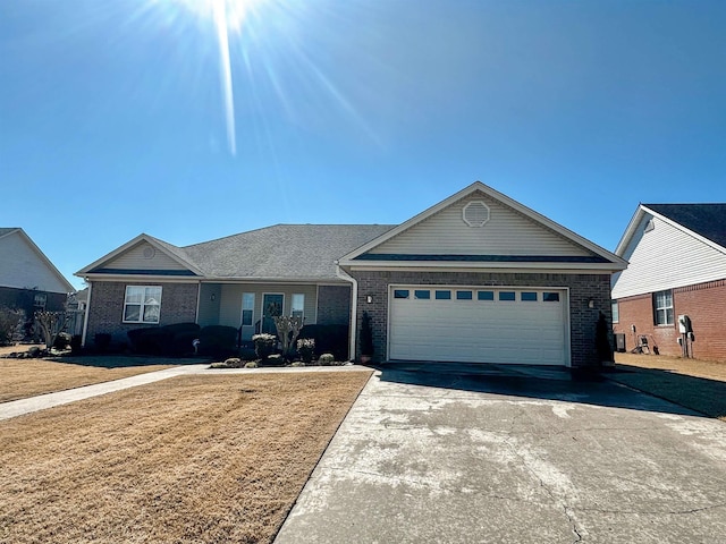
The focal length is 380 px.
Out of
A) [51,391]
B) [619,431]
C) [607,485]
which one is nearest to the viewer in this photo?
[607,485]

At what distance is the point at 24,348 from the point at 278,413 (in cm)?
1943

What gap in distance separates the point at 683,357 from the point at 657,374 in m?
7.82

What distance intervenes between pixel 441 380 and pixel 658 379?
18.9ft

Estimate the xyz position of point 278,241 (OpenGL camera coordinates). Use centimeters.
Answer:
(-438, 156, -1980)

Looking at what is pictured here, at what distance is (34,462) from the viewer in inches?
165

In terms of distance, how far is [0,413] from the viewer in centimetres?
637

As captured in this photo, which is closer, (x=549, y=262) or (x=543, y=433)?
(x=543, y=433)

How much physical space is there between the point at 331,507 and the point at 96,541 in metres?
1.78

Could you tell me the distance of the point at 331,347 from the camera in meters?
13.9

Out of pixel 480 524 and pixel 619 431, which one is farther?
pixel 619 431

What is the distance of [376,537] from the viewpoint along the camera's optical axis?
2955 millimetres

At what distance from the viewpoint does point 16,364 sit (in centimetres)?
1249

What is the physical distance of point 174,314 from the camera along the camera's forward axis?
636 inches

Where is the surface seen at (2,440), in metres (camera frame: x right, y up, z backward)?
(-4.67, -2.18, -4.95)

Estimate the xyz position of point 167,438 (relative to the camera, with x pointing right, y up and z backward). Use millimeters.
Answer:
(-2538, -2155, -4953)

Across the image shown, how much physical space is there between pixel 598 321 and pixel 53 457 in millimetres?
12556

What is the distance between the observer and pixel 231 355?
1448cm

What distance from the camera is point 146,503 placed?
334cm

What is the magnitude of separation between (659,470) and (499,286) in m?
7.80

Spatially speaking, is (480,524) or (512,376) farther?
(512,376)

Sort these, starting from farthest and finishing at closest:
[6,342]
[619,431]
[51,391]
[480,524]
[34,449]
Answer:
[6,342]
[51,391]
[619,431]
[34,449]
[480,524]

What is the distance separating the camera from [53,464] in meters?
4.13
